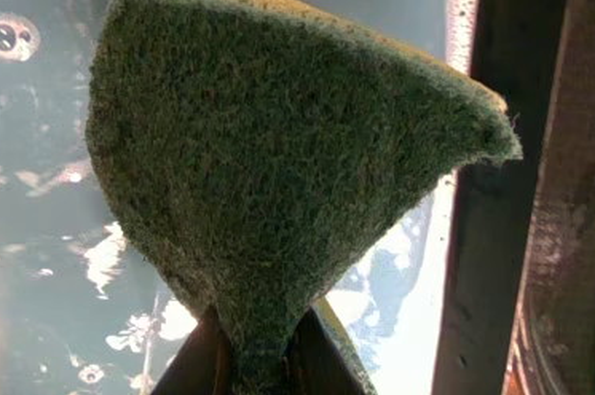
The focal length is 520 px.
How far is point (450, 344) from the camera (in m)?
0.171
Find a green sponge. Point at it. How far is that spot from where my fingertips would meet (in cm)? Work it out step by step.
Where the fingertips would meet: at (254, 330), depth ≈ 9.5 cm
Green sponge: at (271, 163), depth ≈ 7.8 cm
Ahead = object depth - fingertip depth = 7.8 - 9.5 = -1.7 cm
Right of the fingertips ≈ 0.3 cm
Down from the fingertips ≈ -3.1 cm
Straight-line distance = √(ahead² + right² + down²) = √((-1.7)² + 0.3² + (-3.1)²) = 3.5 cm
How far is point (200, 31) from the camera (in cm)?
7.8
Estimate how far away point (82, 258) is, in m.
0.154
